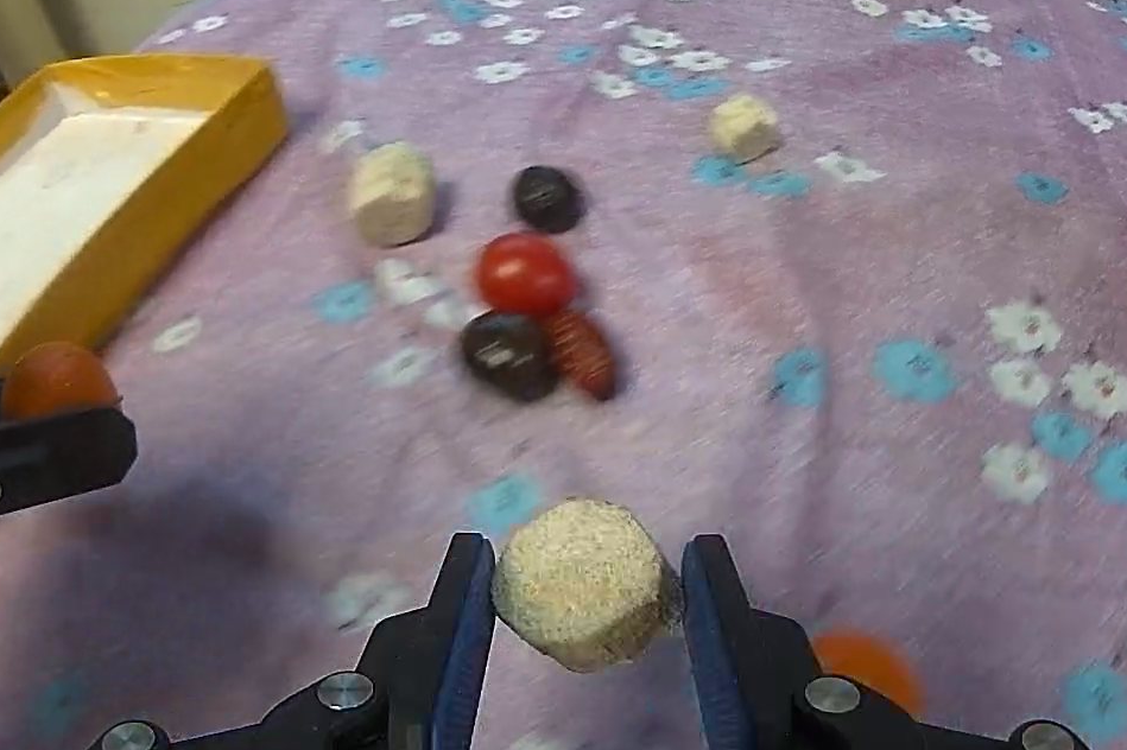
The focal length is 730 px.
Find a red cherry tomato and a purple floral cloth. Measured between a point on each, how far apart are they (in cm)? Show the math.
Red cherry tomato: pixel (523, 273), depth: about 21.5 cm
Purple floral cloth: pixel (972, 363), depth: about 20.5 cm
Offset across the image: about 14.2 cm
Depth offset = 21.5 - 20.5 = 1.0 cm
Distance = sqrt(offset across the image^2 + depth offset^2) = sqrt(14.2^2 + 1.0^2) = 14.2 cm
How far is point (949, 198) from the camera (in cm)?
25.4
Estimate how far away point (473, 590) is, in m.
0.103
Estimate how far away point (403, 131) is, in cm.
31.8
